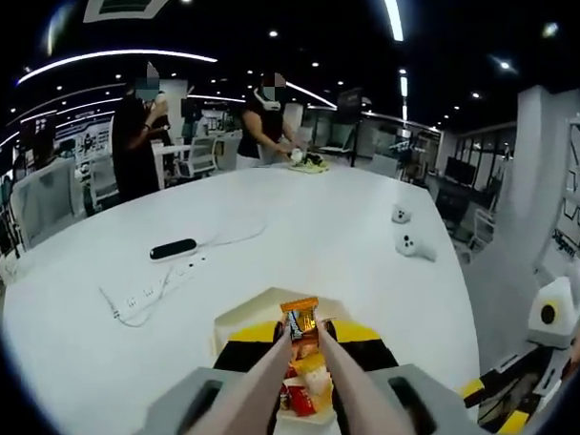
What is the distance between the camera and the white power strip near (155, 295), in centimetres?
28.6 centimetres

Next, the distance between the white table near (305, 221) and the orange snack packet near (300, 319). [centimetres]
50.3 centimetres

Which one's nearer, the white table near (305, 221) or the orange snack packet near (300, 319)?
The orange snack packet

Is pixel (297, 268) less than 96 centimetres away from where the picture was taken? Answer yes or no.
Yes

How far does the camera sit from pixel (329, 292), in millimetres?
351 millimetres

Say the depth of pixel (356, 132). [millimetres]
1809 millimetres

